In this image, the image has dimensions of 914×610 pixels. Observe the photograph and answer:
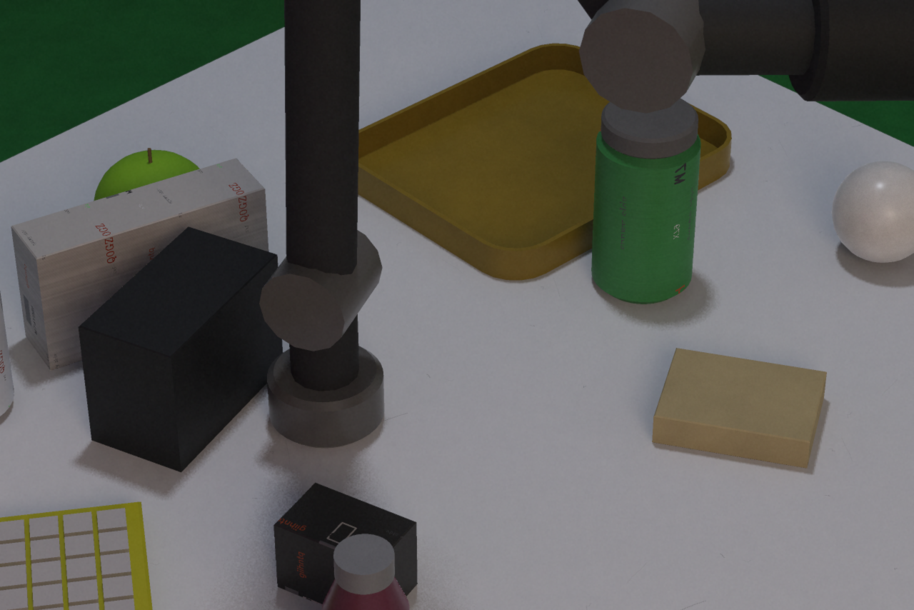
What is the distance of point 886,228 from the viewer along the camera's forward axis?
1558 mm

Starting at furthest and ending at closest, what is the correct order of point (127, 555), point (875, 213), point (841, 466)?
point (875, 213), point (841, 466), point (127, 555)

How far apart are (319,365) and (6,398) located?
197mm

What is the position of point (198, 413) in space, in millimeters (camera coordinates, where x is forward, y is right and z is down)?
(1426, -152, 64)

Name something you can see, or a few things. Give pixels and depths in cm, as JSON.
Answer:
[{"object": "box", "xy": [740, 407], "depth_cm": 144.3}, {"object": "ball", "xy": [876, 211], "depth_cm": 155.6}]

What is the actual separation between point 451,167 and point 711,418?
0.339m

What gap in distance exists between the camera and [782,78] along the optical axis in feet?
10.080

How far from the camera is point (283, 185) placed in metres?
1.676

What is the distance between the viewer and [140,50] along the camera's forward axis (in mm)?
3133

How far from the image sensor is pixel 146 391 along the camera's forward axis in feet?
4.601

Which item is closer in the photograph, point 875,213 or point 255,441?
point 255,441

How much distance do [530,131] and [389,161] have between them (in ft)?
0.353

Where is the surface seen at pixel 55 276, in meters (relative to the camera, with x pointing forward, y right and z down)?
(1.470, -0.244, -0.018)

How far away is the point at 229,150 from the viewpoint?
5.618ft

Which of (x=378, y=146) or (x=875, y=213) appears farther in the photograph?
(x=378, y=146)

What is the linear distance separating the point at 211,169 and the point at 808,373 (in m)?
0.396

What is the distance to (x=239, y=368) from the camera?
57.34 inches

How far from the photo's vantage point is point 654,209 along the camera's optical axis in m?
1.512
